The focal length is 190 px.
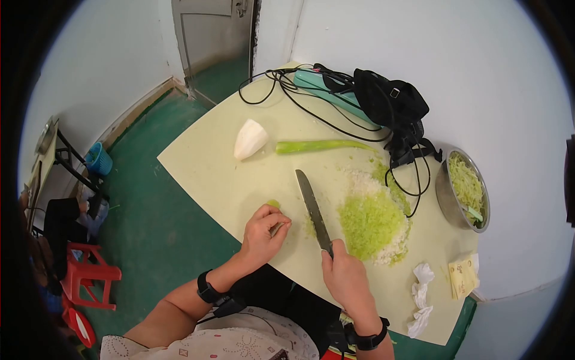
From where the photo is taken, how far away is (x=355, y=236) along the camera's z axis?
355 millimetres

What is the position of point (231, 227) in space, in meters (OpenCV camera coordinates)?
(-0.130, 0.089, 0.332)

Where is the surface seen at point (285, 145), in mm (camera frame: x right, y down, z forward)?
(-32, -79, 400)

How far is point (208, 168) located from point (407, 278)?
0.529 m

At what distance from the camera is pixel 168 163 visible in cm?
35.4

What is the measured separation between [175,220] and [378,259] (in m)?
1.096

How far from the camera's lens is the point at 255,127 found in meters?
0.361

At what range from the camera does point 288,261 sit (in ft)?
1.074

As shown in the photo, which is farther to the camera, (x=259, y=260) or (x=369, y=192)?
(x=369, y=192)

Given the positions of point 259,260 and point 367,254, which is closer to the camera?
point 259,260

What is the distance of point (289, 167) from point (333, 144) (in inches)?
4.86

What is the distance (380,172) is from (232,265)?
395 millimetres

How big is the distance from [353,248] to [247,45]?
0.849 metres

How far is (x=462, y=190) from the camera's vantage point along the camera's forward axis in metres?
0.398

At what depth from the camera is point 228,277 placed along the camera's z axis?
0.876 ft

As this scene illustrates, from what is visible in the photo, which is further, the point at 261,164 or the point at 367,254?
the point at 261,164

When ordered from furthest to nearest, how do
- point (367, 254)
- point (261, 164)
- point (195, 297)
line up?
point (261, 164) → point (367, 254) → point (195, 297)

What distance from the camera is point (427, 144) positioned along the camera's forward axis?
1.722 feet

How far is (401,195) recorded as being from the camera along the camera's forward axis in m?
0.418

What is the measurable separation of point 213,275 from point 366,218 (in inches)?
12.48

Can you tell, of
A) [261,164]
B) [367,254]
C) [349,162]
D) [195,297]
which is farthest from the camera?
[349,162]

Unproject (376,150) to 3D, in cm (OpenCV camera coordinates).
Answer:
(21.7, -8.7, 48.1)

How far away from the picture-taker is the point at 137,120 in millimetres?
1124
